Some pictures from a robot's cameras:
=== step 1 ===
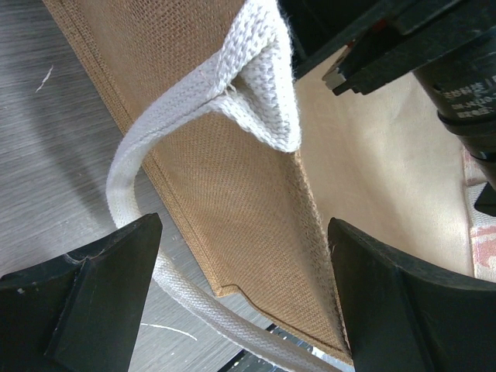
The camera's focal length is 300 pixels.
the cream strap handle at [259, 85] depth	9.4cm
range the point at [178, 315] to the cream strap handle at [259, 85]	31.6cm
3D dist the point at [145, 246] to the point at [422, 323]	10.2cm
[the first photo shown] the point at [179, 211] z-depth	32.0cm
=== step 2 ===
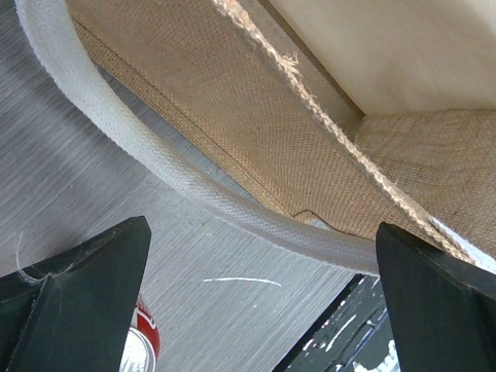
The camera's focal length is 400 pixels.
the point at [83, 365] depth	10.0cm
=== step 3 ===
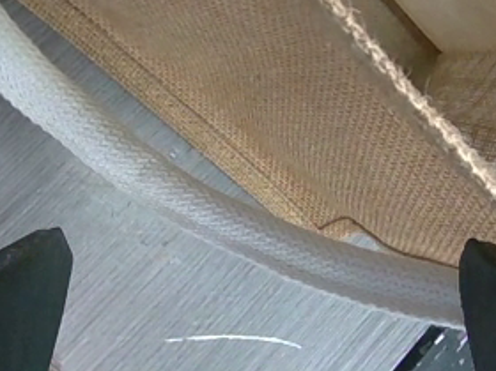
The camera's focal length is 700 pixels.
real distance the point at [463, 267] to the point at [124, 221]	21.0cm
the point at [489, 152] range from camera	30.8cm
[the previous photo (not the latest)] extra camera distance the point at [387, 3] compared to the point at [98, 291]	13.6cm
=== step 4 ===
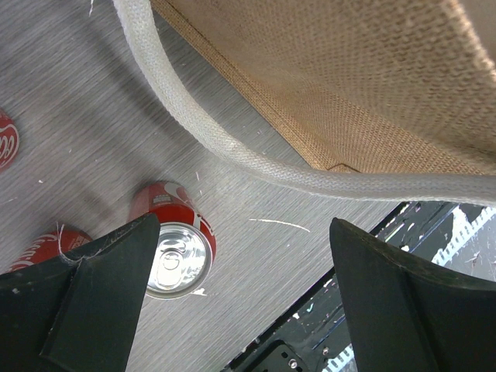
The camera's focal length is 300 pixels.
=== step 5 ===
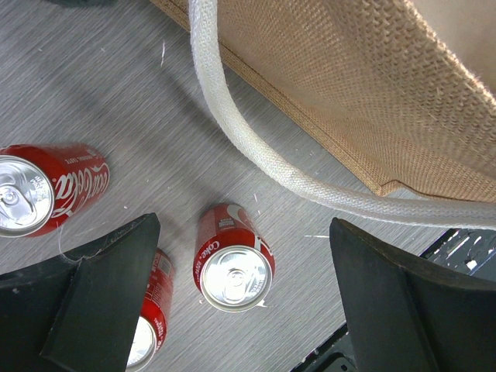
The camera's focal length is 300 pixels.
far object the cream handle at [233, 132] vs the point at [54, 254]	The point at [54, 254]
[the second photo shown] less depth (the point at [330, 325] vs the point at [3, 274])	The point at [3, 274]
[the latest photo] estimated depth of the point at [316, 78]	15.6cm
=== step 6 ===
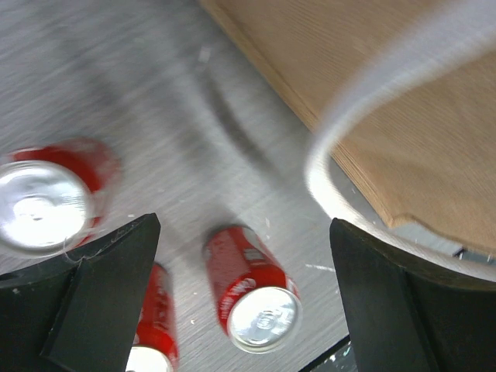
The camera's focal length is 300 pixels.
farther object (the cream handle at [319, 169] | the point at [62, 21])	The point at [62, 21]
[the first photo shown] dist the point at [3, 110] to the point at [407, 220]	33.6cm
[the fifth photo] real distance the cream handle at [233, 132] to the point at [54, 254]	26.1cm
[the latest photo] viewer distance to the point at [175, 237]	30.2cm
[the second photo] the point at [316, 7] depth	29.4cm
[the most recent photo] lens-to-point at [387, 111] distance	15.6cm
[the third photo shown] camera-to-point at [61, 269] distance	14.9cm
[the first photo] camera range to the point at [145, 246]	12.8cm
